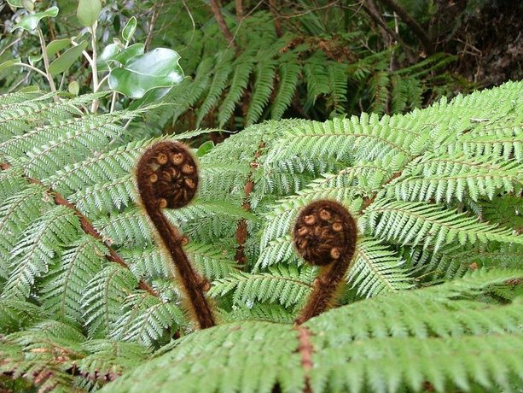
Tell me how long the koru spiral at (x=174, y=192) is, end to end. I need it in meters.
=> 0.270 m
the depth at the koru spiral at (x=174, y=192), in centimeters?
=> 134.4 cm
